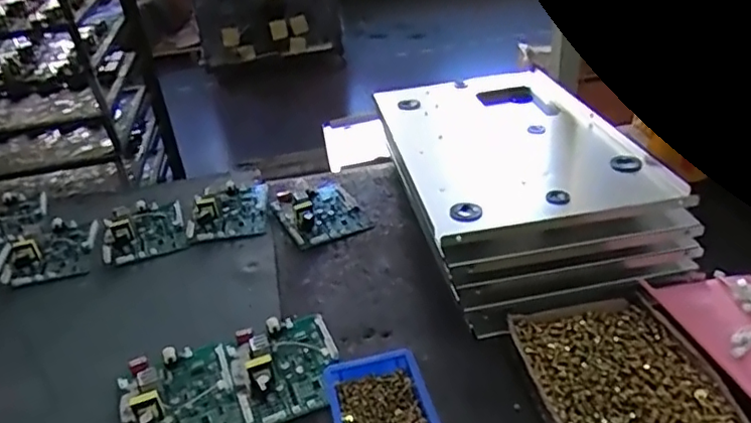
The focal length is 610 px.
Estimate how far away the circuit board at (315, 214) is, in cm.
98.8
